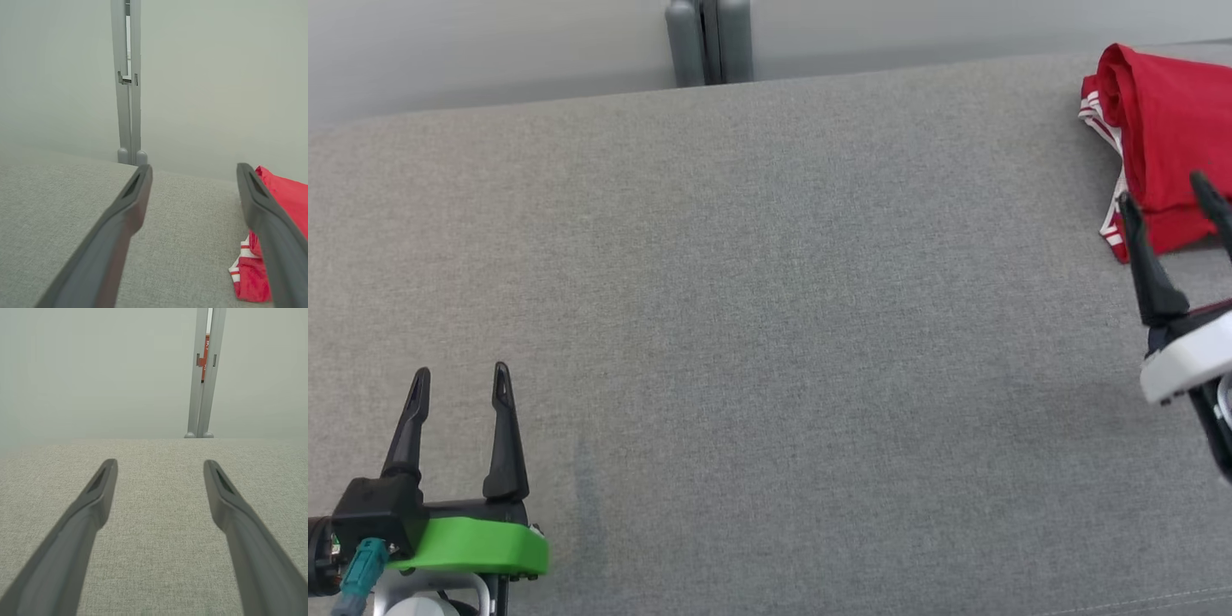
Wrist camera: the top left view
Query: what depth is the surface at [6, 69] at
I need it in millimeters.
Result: 765 millimeters
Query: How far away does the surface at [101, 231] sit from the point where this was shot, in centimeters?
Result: 7.6 centimeters
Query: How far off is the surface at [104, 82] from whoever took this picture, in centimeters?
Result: 69.4 centimeters
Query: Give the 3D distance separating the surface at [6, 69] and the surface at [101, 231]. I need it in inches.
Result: 35.1 inches
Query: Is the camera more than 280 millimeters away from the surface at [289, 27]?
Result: yes
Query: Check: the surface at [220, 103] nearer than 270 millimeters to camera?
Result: no
